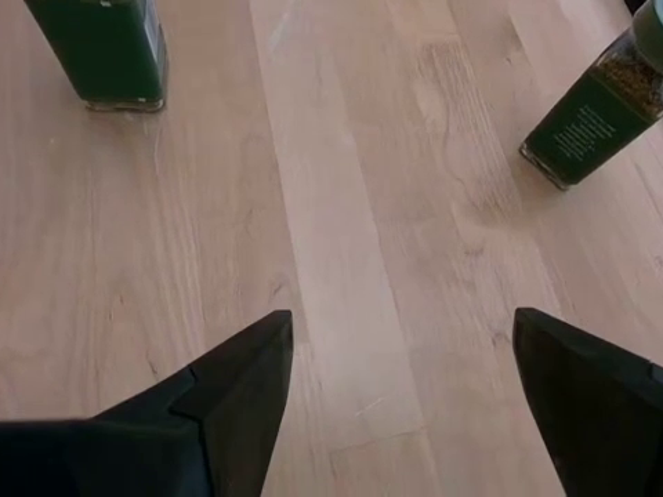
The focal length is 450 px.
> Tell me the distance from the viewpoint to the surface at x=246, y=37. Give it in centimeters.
The camera is 28.0 cm from the surface at x=246, y=37.
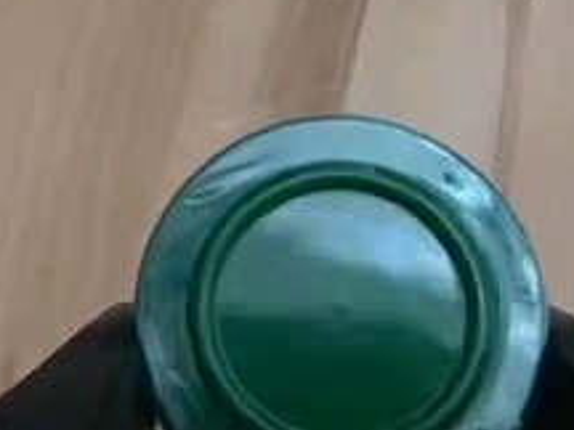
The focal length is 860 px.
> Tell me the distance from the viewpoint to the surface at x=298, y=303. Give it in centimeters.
The camera is 8.7 cm from the surface at x=298, y=303.
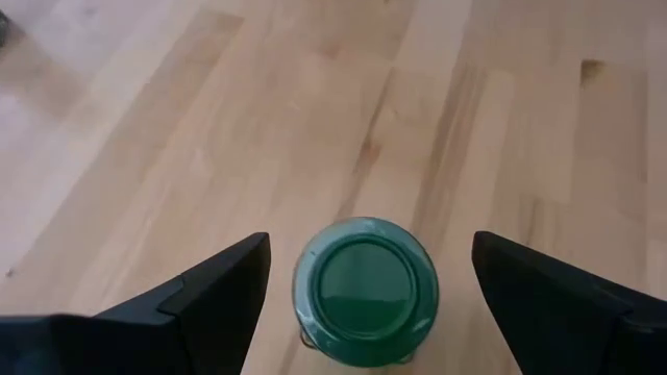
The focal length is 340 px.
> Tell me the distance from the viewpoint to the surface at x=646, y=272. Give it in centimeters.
The camera is 19.9 cm from the surface at x=646, y=272.
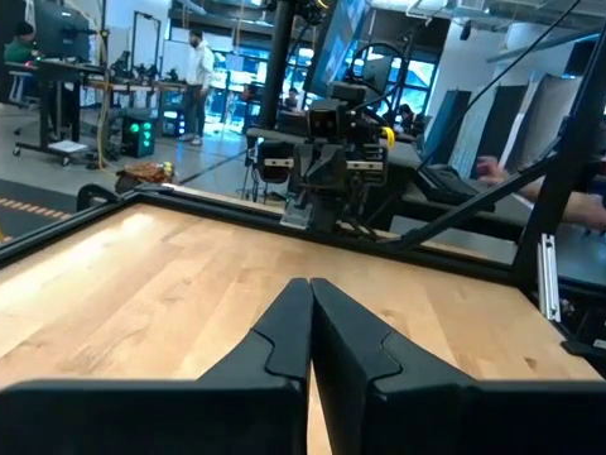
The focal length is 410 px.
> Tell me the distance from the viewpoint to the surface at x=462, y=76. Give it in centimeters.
The camera is 511.7 cm from the surface at x=462, y=76.
